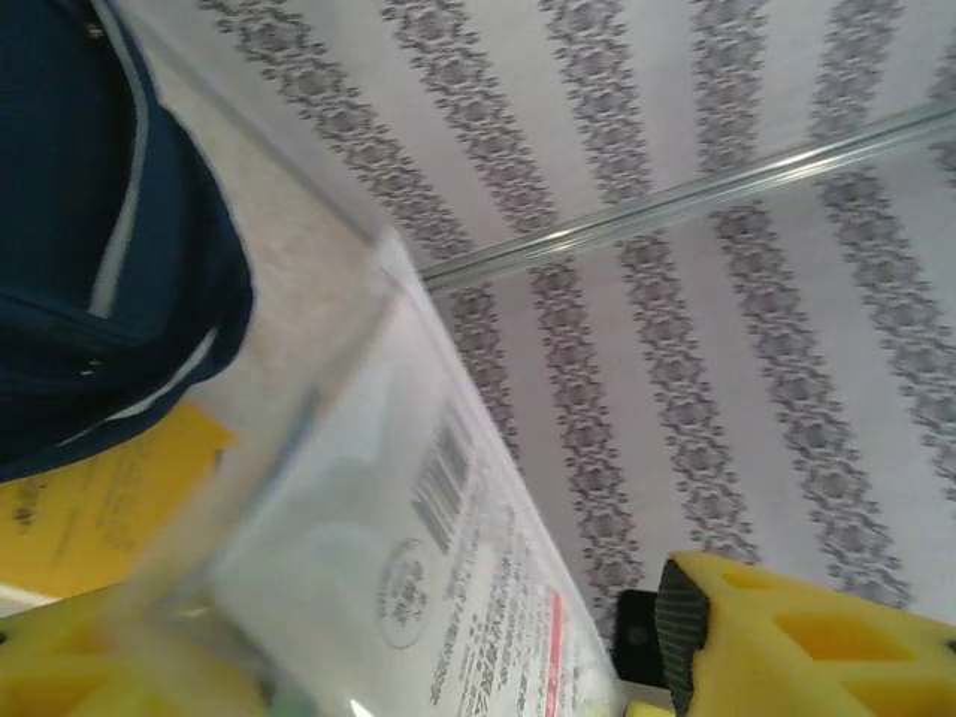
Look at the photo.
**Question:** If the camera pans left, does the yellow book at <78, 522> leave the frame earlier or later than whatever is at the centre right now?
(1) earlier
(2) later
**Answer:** (2) later

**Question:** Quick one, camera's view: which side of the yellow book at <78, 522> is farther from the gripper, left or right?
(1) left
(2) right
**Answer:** (1) left

